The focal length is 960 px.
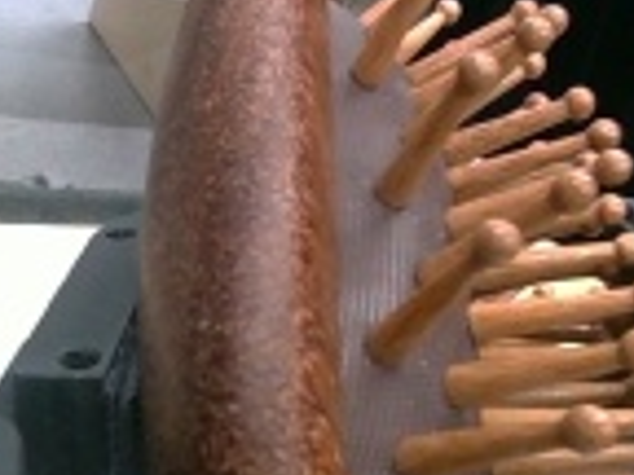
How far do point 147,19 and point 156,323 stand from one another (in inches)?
73.04

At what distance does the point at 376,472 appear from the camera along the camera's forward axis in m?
0.08

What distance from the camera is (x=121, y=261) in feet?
0.33

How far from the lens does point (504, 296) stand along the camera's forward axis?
103mm

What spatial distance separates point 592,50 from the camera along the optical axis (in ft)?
4.62

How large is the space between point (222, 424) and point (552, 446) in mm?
35

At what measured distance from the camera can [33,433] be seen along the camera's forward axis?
0.08 m

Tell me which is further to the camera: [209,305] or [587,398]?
[587,398]

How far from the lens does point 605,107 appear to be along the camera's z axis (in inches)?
59.18

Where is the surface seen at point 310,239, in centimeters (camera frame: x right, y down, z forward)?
(-0.1, 0.0, 7.4)

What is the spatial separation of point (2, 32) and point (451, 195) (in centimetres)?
187.3

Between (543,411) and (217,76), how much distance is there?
43mm

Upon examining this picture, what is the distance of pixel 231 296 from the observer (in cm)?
7.1

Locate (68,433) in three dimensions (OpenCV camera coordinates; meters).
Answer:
(-0.021, 0.017, 0.081)

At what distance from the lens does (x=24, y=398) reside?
81 mm

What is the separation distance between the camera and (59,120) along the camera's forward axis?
166.6 centimetres

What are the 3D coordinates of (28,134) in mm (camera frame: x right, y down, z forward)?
(-484, -174, 1591)
